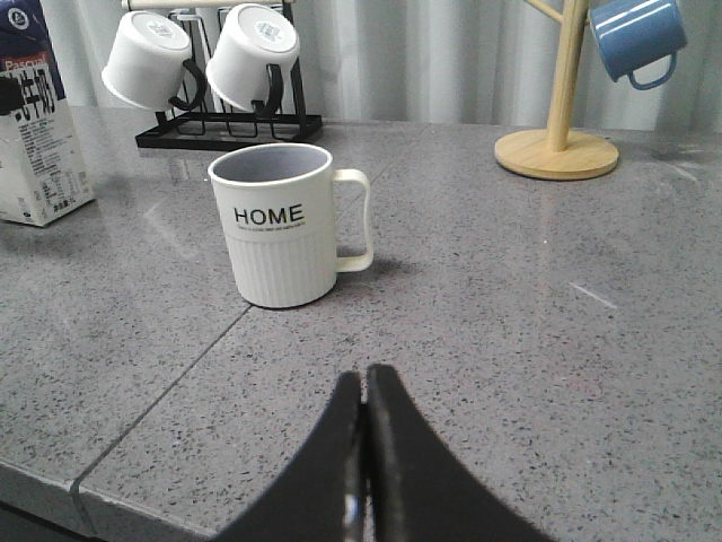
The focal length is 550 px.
Identify whichever of the point at (x=706, y=267) and the point at (x=348, y=233) lies farther from the camera.
[a] the point at (x=348, y=233)
[b] the point at (x=706, y=267)

a

Which object has the greater depth, the point at (x=439, y=79) or the cup at (x=283, y=232)?
[a] the cup at (x=283, y=232)
[b] the point at (x=439, y=79)

b

Does the point at (x=433, y=468) lie farther from the camera than the point at (x=696, y=236)?
[a] No
[b] Yes

a

What depth does the camera see the point at (x=439, y=325) at?
[a] 171.6 cm
[b] 36.6 cm
[c] 79.2 cm

b

What is the Euclidean distance between the point at (x=706, y=267) and the cup at (x=283, y=232)?
[a] 47.7 cm
[b] 30.7 cm

b

